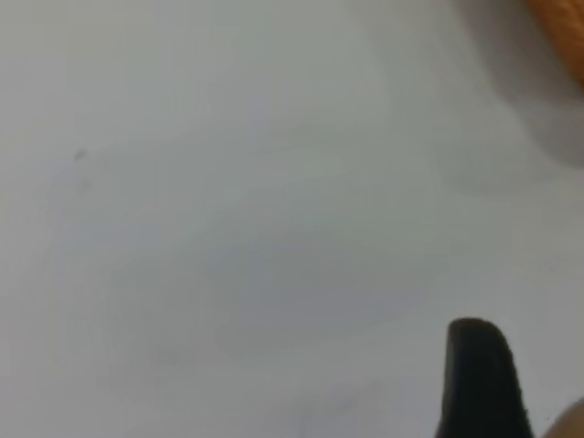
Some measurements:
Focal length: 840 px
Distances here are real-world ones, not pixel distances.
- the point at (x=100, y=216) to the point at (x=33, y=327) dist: 0.070 meters
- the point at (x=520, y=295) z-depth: 0.440 meters
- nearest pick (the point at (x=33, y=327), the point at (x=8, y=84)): the point at (x=33, y=327)
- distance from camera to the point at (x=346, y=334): 0.440 meters
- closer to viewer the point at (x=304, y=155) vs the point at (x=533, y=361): the point at (x=533, y=361)
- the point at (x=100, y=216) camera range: 0.484 meters
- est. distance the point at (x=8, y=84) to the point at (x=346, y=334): 0.264 meters
